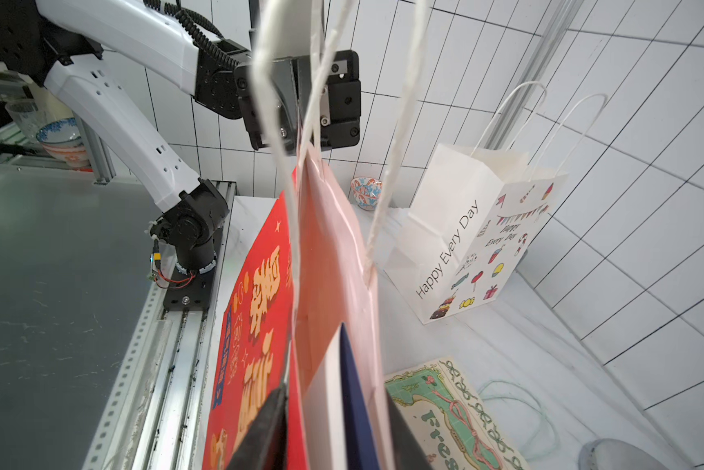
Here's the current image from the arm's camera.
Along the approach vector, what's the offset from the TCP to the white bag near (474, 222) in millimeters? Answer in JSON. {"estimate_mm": 310}
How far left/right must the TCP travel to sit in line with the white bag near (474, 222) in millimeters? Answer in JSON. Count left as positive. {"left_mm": -213}
